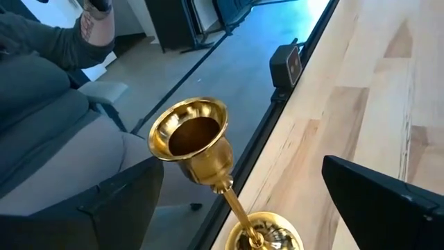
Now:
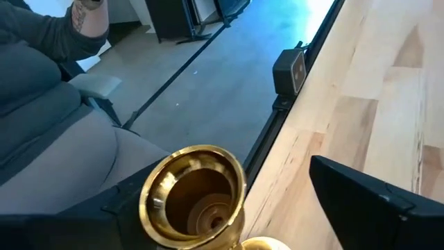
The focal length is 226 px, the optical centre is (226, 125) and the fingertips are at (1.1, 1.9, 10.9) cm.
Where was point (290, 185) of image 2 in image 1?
[288, 166]
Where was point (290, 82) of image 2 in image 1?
[286, 75]
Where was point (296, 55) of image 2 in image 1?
[291, 50]
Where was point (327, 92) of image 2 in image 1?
[321, 83]
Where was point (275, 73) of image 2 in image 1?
[271, 67]
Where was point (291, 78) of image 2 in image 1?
[287, 71]
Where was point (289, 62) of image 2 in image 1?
[284, 55]
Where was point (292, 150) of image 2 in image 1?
[290, 135]
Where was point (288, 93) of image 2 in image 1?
[285, 85]
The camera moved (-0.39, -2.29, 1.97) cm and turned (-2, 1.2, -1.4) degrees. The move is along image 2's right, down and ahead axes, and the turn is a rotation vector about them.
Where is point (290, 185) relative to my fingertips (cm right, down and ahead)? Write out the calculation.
Same point in image 1: (288, 166)
Lens distortion: small
Without the rotation = (288, 166) rotated by (2, -1.2, 1.4) degrees = (282, 159)
Disparity in y = 159 − 185 = -26 px
Pixels from centre = 159 − 125 = 34 px
Depth = (focal length × move down − pixels from centre × move ahead) ÷ disparity = (226 × (-2.29) − 34 × 1.97) ÷ (-26) = (-517.54 − 66.98) ÷ (-26) = -584.52 ÷ (-26) = 22.5 cm
Right of the camera = (x − centre x) × depth ÷ focal length = (290 − 226) × 22.5 ÷ 226 = 6.4 cm
Down from the camera = (y − centre y) × depth ÷ focal length = (185 − 125) × 22.5 ÷ 226 = 6.0 cm
Offset = (right, down, depth) − fingertips = (6.4, 6.0, 22.5) − (1.1, 1.9, 10.9) = (5.3, 4.1, 11.6) cm
Is that point where the fingertips would close? no
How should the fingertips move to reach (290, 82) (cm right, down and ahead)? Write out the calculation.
Same point in image 1: (286, 75)
Lens distortion: small
Without the rotation = (286, 75) rotated by (2, -1.2, 1.4) degrees = (283, 68)
Disparity in y = 68 − 82 = -14 px
Pixels from centre = 68 − 125 = -57 px
Depth = (focal length × move down − pixels from centre × move ahead) ÷ disparity = (226 × (-2.29) − (-57) × 1.97) ÷ (-14) = (-517.54 − (-112.29)) ÷ (-14) = -405.25 ÷ (-14) = 28.9 cm
Right of the camera = (x − centre x) × depth ÷ focal length = (290 − 226) × 28.9 ÷ 226 = 8.2 cm
Down from the camera = (y − centre y) × depth ÷ focal length = (82 − 125) × 28.9 ÷ 226 = -5.5 cm
Offset = (right, down, depth) − fingertips = (8.2, -5.5, 28.9) − (1.1, 1.9, 10.9) = (7.1, -7.4, 18.0) cm
Is that point where the fingertips would close? no
